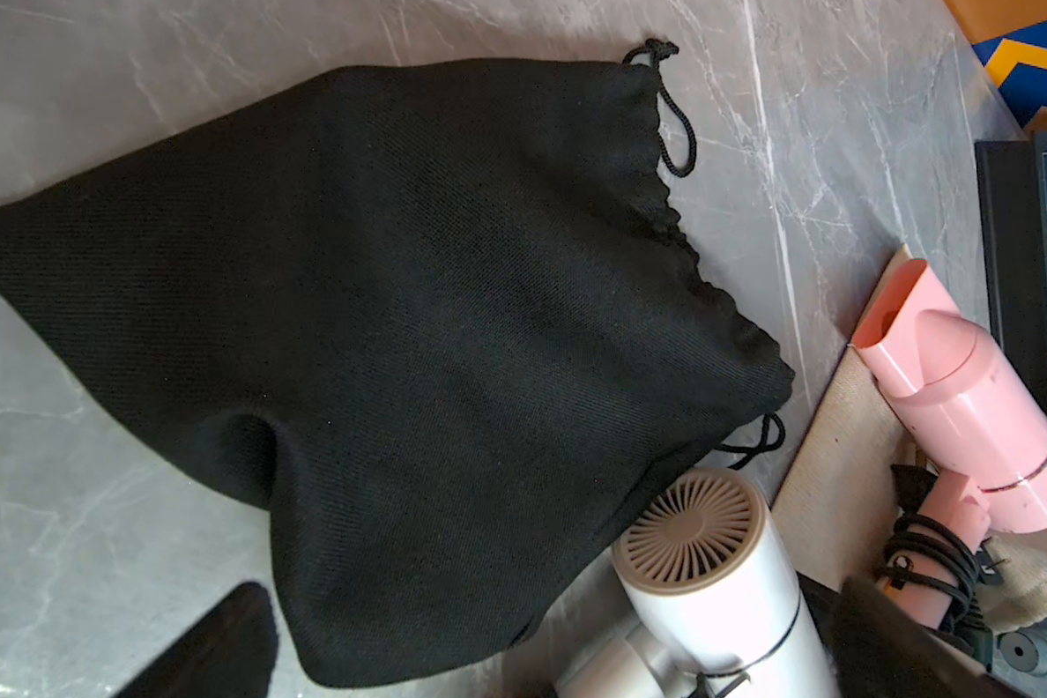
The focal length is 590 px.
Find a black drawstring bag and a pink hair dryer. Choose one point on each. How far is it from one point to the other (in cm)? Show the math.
Black drawstring bag: at (377, 295), depth ~ 18.4 cm
Pink hair dryer: at (1012, 478), depth ~ 33.8 cm
Difference across the image ~ 33.3 cm
Depth difference = 33.8 - 18.4 = 15.4 cm
Straight-line distance = sqrt(difference across the image**2 + depth difference**2) = sqrt(33.3**2 + 15.4**2) = 36.7 cm
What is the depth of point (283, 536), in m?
0.153
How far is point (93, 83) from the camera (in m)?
0.174
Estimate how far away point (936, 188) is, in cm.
42.6
